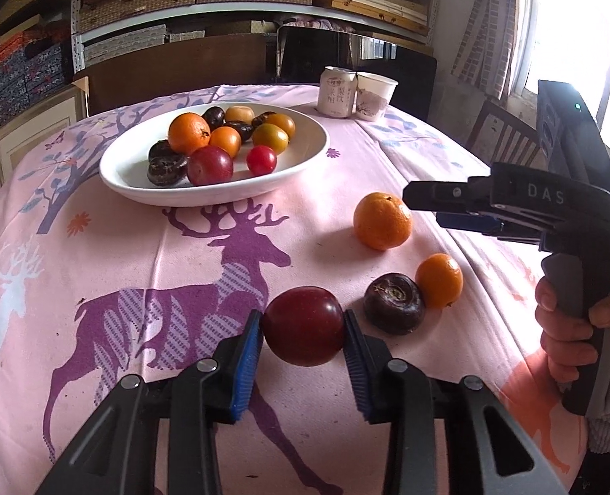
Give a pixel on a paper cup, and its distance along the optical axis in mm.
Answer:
(374, 95), 378 mm

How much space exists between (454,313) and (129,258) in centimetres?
24.3

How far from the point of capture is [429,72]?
1110 millimetres

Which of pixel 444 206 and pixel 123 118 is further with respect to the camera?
pixel 123 118

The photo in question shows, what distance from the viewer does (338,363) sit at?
0.437 ft

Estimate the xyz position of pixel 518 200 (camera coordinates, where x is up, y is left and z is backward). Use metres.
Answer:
(0.021, -0.091, -0.081)

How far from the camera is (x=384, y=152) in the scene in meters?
0.331

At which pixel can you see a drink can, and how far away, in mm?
(336, 91), 377 mm

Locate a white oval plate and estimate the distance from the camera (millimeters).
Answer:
(136, 178), 221 millimeters

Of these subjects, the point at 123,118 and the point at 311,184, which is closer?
the point at 311,184

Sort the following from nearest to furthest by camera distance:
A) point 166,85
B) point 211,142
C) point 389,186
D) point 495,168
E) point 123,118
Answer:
1. point 495,168
2. point 211,142
3. point 389,186
4. point 123,118
5. point 166,85

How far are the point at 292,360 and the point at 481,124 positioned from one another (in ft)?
3.111

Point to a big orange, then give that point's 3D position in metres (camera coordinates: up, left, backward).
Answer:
[383, 220], at (0.019, -0.056, -0.178)

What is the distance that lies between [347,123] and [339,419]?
0.418 meters

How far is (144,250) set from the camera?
0.560 feet

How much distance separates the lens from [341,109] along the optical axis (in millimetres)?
401

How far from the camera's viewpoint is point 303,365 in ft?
0.367

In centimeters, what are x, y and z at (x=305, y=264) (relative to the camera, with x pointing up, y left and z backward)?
(-1.2, 0.0, -18.1)

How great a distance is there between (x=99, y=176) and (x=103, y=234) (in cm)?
12.3

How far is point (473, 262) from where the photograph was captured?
198 millimetres

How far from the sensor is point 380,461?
9.3 centimetres

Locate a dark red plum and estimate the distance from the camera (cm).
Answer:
(303, 325), 10.5 cm

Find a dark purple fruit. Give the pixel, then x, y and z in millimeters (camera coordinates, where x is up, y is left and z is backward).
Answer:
(393, 303), at (-33, -52, -142)
